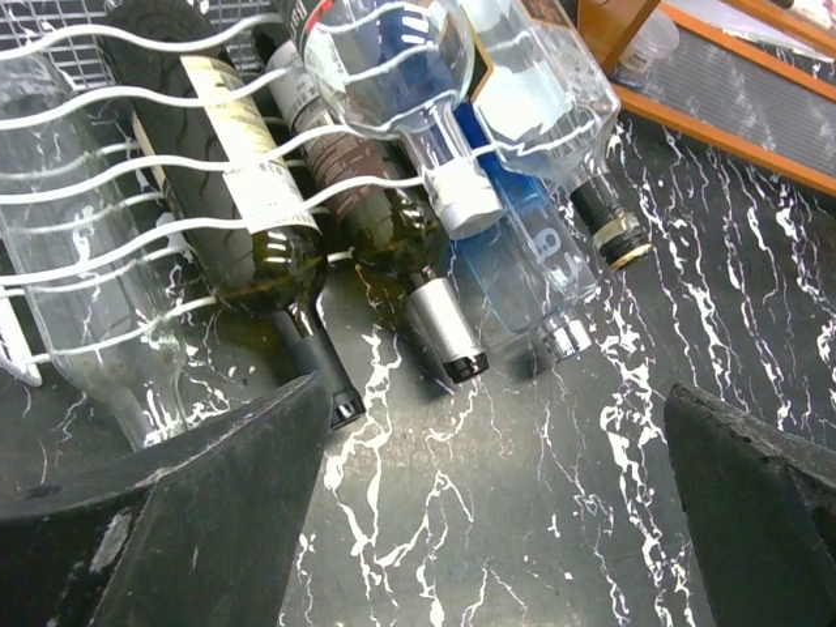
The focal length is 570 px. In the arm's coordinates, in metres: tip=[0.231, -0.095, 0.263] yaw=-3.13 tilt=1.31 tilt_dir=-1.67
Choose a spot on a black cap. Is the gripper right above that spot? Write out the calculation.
Black cap: at (464, 369)
Going straight down, the gripper lands at: (342, 490)
Gap right in the image ≈ 0.062 m
Gap up in the image ≈ 0.074 m
Image right, in the arm's axes = (cos(yaw), sin(yaw)) = (cos(-3.13), sin(-3.13)) = (-1.000, -0.012)
Image up, in the arm's axes = (-sin(yaw), cos(yaw)) = (0.012, -1.000)
Move = gap right × image right + gap up × image up = 0.062 × (-1.000, -0.012) + 0.074 × (0.012, -1.000) = (-0.061, -0.075) m
Goal = tip + move = (0.231, -0.095) + (-0.061, -0.075) = (0.170, -0.170) m
Distance to move = √((-0.061)² + (-0.075)²) = 0.097 m
Lined up (within 0.02 m)? 0.097 ≥ 0.02, so no
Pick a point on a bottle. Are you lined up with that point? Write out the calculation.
Bottle: at (264, 261)
Going straight down, the gripper lands at: (342, 490)
Gap right in the image ≈ -0.068 m
Gap up in the image ≈ 0.118 m
Image right, in the arm's axes = (cos(yaw), sin(yaw)) = (cos(-3.13), sin(-3.13)) = (-1.000, -0.012)
Image up, in the arm's axes = (-sin(yaw), cos(yaw)) = (0.012, -1.000)
Move = gap right × image right + gap up × image up = -0.068 × (-1.000, -0.012) + 0.118 × (0.012, -1.000) = (0.069, -0.117) m
Goal = tip + move = (0.231, -0.095) + (0.069, -0.117) = (0.300, -0.212) m
Distance to move = √(0.069² + (-0.117)²) = 0.136 m
Lined up (within 0.02 m)? 0.136 ≥ 0.02, so no
